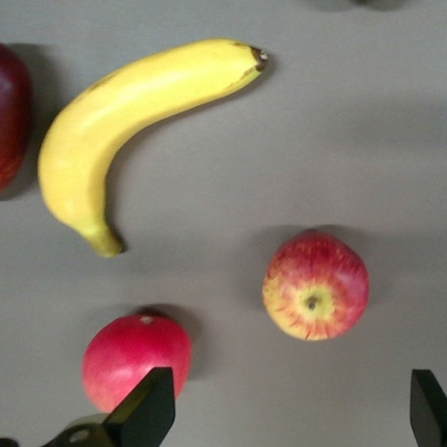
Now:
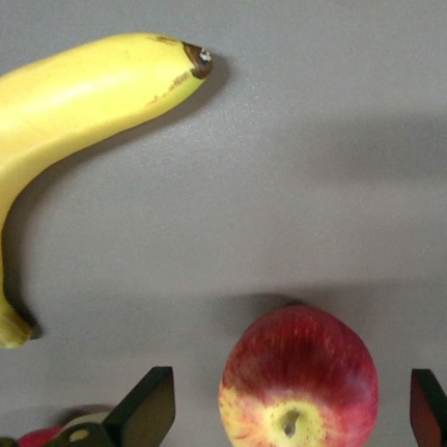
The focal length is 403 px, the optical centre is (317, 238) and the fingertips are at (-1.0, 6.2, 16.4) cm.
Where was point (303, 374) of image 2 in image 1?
[322, 269]
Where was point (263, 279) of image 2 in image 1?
[290, 214]
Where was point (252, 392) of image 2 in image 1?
[289, 280]
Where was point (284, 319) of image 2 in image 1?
[309, 237]
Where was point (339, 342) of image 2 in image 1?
[345, 252]
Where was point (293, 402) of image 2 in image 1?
[315, 287]
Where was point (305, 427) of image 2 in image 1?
[321, 306]
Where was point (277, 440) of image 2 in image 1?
[303, 313]
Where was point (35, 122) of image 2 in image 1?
[151, 97]
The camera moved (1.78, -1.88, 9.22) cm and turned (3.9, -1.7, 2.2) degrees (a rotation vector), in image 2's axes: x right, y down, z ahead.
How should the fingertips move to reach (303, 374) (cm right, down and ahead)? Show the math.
In image 1: (322, 269)
Lens distortion: small
With the camera's turn undone = (322, 269) rotated by (-3.9, 1.7, -2.2) degrees = (336, 296)
Disparity in y = 296 - 374 = -78 px
Pixels from centre = 296 - 238 = 58 px
Depth = (focal length × move down - pixels from centre × move ahead) / disparity = (403 × (-1.88) - 58 × 9.22) / (-78) = (-757.64 - 534.76) / (-78) = -1292.4 / (-78) = 16.6 cm
Right of the camera = (x - centre x) × depth / focal length = (303 - 317) × 16.6 / 403 = -0.6 cm
Down from the camera = (y - centre y) × depth / focal length = (374 - 238) × 16.6 / 403 = 5.6 cm
From the fingertips = (right, down, depth) - fingertips = (-0.6, 5.6, 16.6) - (-1.0, 6.2, 16.4) = (0.4, -0.6, 0.2) cm
Would the fingertips close on that exact spot? yes
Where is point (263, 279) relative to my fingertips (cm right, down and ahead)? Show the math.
In image 1: (290, 214)
Lens distortion: small
With the camera's turn undone = (290, 214) rotated by (-3.9, 1.7, -2.2) degrees = (302, 242)
Disparity in x = 302 - 263 = 39 px
Pixels from centre = 302 - 317 = -15 px
Depth = (focal length × move right - pixels from centre × move ahead) / disparity = (403 × 1.78 - (-15) × 9.22) / 39 = (717.34 - (-138.3)) / 39 = 855.64 / 39 = 21.9 cm
Right of the camera = (x - centre x) × depth / focal length = (263 - 317) × 21.9 / 403 = -2.9 cm
Down from the camera = (y - centre y) × depth / focal length = (279 - 238) × 21.9 / 403 = 2.2 cm
From the fingertips = (right, down, depth) - fingertips = (-2.9, 2.2, 21.9) - (-1.0, 6.2, 16.4) = (-1.9, -4.0, 5.5) cm
Would the fingertips close on that exact spot? no
